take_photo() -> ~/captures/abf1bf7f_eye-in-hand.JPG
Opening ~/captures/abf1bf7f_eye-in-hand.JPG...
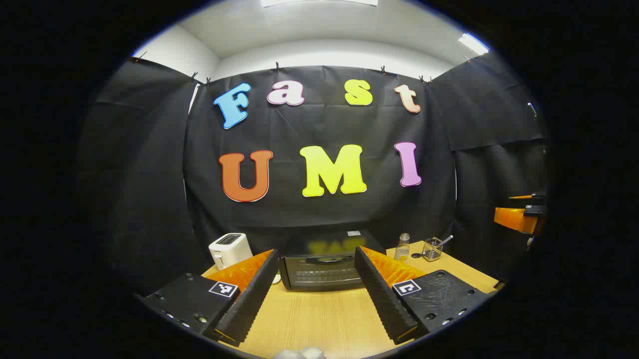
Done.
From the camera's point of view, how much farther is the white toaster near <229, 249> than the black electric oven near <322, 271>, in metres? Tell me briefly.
Approximately 0.076 m.
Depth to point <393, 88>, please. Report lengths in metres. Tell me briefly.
The depth is 0.794 m.
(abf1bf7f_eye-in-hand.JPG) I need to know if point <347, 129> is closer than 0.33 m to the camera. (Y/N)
N
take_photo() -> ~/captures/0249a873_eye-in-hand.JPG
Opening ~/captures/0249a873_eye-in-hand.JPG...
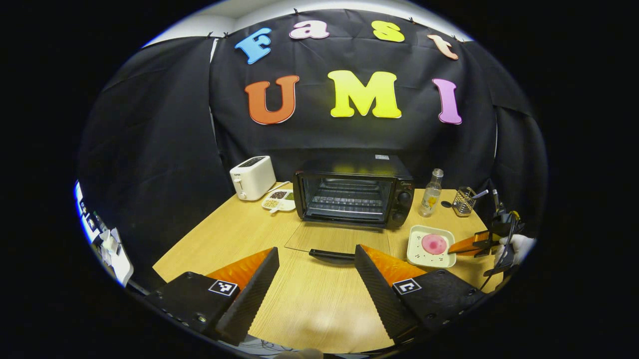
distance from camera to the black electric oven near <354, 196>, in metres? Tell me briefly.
Around 0.537 m.
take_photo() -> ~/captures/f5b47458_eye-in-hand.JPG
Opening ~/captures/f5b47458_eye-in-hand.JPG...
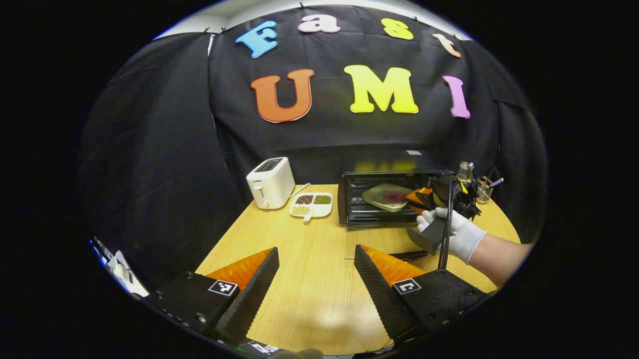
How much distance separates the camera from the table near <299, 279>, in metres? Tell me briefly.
I'd estimate 0.305 m.
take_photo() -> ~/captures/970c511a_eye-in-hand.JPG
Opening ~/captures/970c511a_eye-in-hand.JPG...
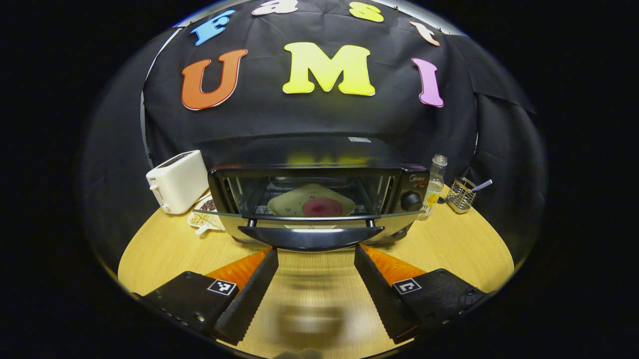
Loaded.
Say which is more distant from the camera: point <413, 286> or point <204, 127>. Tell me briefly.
I think point <204, 127>.
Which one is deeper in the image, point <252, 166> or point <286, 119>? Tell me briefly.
That's point <286, 119>.
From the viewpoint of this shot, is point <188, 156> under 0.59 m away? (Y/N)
Y
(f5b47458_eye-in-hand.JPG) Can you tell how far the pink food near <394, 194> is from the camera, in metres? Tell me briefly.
Maybe 0.461 m.
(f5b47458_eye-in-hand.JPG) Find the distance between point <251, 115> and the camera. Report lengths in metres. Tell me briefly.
Its depth is about 0.635 m.
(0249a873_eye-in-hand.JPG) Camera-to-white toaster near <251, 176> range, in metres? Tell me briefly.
Roughly 0.581 m from the viewpoint.
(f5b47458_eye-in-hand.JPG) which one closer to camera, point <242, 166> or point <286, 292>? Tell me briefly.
It's point <286, 292>.
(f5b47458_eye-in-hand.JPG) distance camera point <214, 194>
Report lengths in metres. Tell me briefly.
Point <214, 194> sits about 0.654 m away.
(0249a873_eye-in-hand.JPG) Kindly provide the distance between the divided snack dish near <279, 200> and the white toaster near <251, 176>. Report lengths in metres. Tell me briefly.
Somewhere around 0.152 m.
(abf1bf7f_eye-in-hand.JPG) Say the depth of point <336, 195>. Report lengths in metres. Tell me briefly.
It's roughly 0.780 m from the lens.
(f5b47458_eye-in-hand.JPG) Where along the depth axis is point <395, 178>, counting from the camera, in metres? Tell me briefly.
Looks like 0.351 m.
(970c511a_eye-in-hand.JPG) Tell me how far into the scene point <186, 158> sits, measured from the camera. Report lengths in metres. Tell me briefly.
Depth: 0.351 m.
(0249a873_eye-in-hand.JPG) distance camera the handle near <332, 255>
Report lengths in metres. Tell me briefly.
Somewhere near 0.323 m.
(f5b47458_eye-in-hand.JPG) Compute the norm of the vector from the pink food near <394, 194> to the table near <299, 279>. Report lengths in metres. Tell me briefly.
I get 0.388 m.
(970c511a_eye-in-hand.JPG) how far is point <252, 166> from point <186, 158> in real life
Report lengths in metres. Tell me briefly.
They're about 0.355 m apart.
